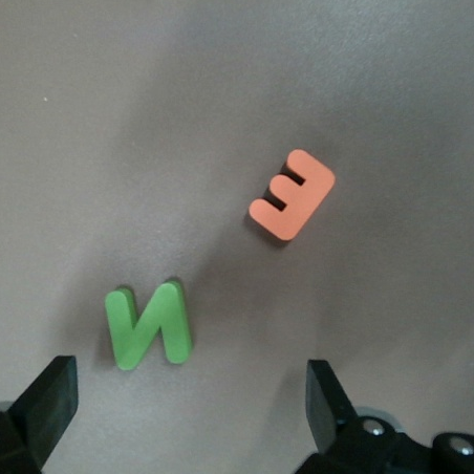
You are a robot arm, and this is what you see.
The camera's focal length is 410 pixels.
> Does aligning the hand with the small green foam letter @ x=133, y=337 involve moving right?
No.
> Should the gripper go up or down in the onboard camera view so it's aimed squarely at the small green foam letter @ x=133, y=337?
Up.
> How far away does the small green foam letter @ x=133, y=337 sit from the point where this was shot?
Approximately 16.0cm.
